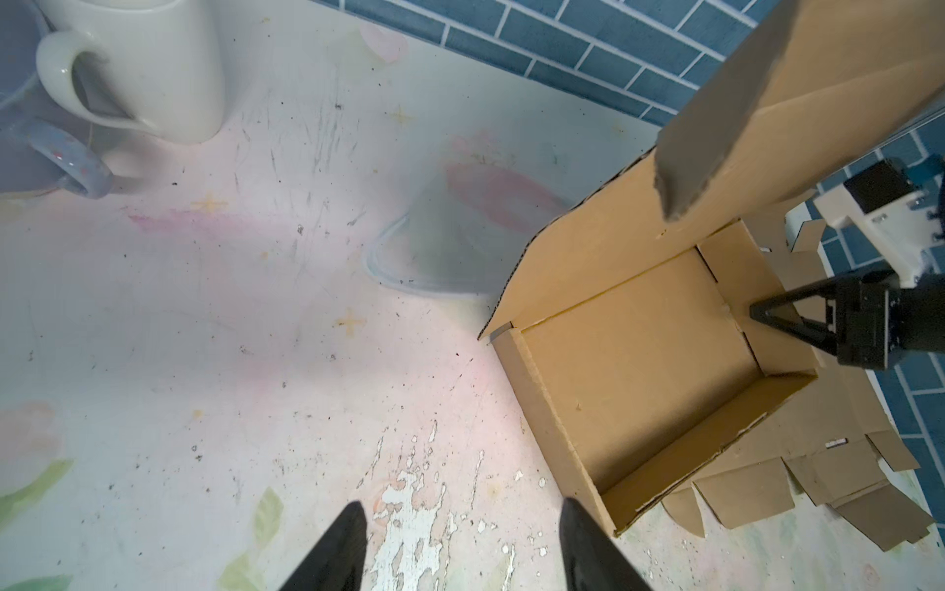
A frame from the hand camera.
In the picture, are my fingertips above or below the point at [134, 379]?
In the picture, the fingertips are below the point at [134, 379].
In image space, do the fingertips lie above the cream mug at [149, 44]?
No.
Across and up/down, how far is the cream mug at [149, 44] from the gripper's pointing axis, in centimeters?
The gripper should go 17.4cm left and 13.6cm up.
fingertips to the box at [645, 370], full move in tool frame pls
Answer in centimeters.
You'd move 19.6cm right, 10.7cm down and 22.1cm forward.
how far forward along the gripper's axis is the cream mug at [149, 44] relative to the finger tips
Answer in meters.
It's 0.177m.
